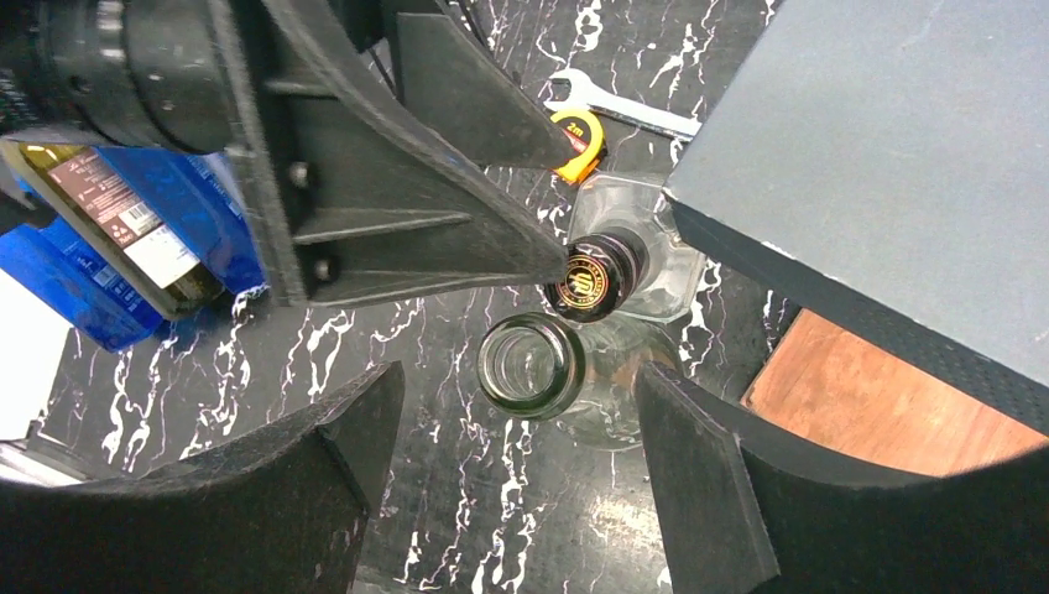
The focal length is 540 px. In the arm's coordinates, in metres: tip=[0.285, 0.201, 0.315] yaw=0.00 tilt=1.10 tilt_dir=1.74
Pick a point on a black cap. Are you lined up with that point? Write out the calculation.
Black cap: at (598, 279)
Where the gripper would land if it went straight down: (521, 371)
Offset right in the image ≈ 0.018 m
Offset up in the image ≈ 0.031 m
Image right, in the arm's axes = (cos(yaw), sin(yaw)) = (cos(0.00), sin(0.00)) = (1.000, 0.000)
Image up, in the arm's axes = (-sin(yaw), cos(yaw)) = (0.000, 1.000)
Move = offset right × image right + offset up × image up = 0.018 × (1.000, 0.000) + 0.031 × (0.000, 1.000) = (0.018, 0.031) m
Target = tip + move = (0.285, 0.201) + (0.018, 0.031) = (0.303, 0.232) m
Length of the move = √(0.018² + 0.031²) = 0.036 m
Lined up (within 0.02 m)? 0.036 ≥ 0.02, so no
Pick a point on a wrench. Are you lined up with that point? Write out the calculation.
Wrench: at (625, 111)
Where the gripper would land if it went straight down: (521, 371)
Offset right in the image ≈ 0.001 m
Offset up in the image ≈ 0.242 m
Image right, in the arm's axes = (cos(yaw), sin(yaw)) = (cos(0.00), sin(0.00)) = (1.000, 0.000)
Image up, in the arm's axes = (-sin(yaw), cos(yaw)) = (0.000, 1.000)
Move = offset right × image right + offset up × image up = 0.001 × (1.000, 0.000) + 0.242 × (0.000, 1.000) = (0.001, 0.242) m
Target = tip + move = (0.285, 0.201) + (0.001, 0.242) = (0.286, 0.443) m
Length of the move = √(0.001² + 0.242²) = 0.242 m
Lined up (within 0.02 m)? 0.242 ≥ 0.02, so no
